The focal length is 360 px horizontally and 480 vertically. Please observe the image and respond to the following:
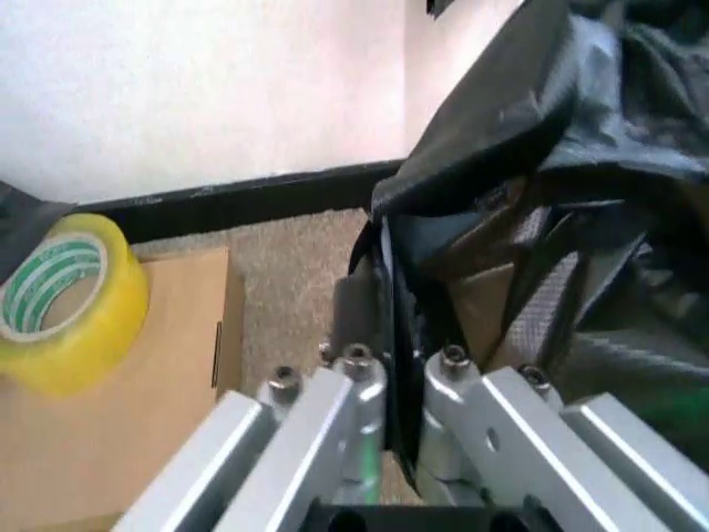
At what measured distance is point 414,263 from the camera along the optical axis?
0.127m

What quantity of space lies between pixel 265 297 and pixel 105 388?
16.2cm

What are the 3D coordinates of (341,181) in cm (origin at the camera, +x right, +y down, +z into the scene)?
(-1.4, -8.0, 44.4)

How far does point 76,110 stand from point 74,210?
101 mm

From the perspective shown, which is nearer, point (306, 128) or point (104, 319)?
point (104, 319)

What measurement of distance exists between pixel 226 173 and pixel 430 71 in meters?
0.244

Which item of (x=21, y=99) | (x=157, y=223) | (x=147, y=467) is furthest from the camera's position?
(x=157, y=223)

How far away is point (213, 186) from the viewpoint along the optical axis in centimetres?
42.5

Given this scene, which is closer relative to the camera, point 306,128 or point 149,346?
point 149,346

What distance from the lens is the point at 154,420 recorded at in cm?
28.4

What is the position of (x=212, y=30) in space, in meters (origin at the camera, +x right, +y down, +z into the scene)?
(-0.128, -0.161, 0.323)

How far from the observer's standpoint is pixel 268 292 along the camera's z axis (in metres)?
0.412

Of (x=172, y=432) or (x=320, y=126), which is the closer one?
(x=172, y=432)

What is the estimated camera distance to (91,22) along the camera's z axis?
0.306 metres

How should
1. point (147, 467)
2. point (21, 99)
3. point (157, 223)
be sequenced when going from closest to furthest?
point (147, 467) < point (21, 99) < point (157, 223)

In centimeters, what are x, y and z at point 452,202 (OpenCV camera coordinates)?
(3.4, -1.7, 12.3)

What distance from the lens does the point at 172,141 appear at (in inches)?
15.05

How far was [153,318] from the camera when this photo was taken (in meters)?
0.330

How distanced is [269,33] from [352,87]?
9.2cm

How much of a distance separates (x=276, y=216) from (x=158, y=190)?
13.7 centimetres

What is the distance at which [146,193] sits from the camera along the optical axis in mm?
417

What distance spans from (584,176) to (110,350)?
0.345 m

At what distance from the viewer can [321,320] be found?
395mm
